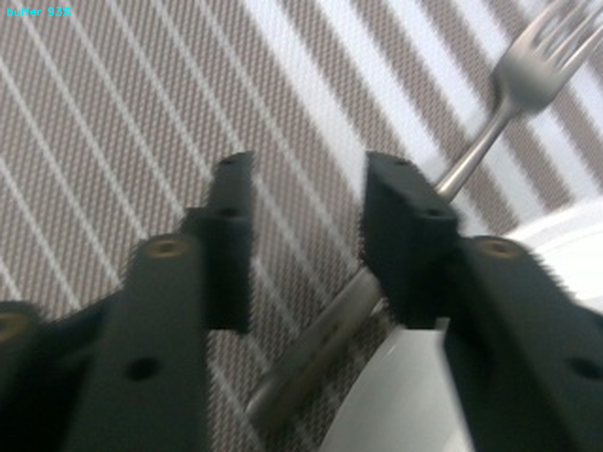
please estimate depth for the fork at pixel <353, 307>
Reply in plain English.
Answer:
The distance between the lens and the fork at pixel <353, 307> is 4.8 inches.
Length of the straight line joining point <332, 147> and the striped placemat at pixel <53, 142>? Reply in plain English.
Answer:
Straight-line distance, point <332, 147> to the striped placemat at pixel <53, 142>: 3.2 inches.
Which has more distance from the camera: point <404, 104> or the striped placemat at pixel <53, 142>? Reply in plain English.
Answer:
Ranking the striped placemat at pixel <53, 142> and point <404, 104> by depth, the farther comes out as point <404, 104>.
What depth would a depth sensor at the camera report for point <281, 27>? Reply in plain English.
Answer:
Along the camera's viewing axis, point <281, 27> is 5.1 inches out.
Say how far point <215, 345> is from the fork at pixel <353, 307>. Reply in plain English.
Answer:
The real-world distance between point <215, 345> and the fork at pixel <353, 307> is approximately 1.6 inches.
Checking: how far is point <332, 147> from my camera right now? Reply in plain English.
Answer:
The picture puts point <332, 147> at a depth of 5.0 inches.
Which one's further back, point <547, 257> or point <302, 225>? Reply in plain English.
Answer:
Of the pair point <547, 257> and point <302, 225>, the one farther out is point <302, 225>.
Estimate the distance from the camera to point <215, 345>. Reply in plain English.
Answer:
Point <215, 345> appears at a camera distance of 4.5 inches.
